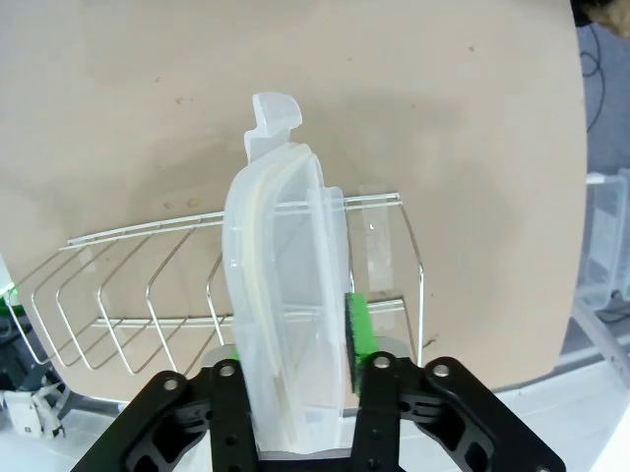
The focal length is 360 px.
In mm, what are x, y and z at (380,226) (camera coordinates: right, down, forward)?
(43, -12, 250)

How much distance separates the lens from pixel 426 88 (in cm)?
21.3

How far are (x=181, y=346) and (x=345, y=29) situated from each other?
11.81 inches

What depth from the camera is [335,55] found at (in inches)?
8.43

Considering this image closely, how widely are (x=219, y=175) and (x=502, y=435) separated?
0.24m

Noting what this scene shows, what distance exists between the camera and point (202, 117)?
240mm

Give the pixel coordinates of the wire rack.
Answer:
[149, 285]

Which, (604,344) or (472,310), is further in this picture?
(604,344)

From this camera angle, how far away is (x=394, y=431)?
8.0 centimetres

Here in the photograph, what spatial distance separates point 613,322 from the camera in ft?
3.75

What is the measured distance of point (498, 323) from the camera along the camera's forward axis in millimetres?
267

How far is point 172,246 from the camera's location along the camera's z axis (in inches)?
10.95

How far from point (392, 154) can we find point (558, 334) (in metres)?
0.22

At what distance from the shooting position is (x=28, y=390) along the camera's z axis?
126.8cm

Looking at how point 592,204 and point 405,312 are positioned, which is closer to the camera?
point 405,312

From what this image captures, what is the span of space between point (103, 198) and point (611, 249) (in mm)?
1505

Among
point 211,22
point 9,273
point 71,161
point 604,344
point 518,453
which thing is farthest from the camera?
point 604,344

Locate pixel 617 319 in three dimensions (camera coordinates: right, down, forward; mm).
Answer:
(1290, 329, 1138)
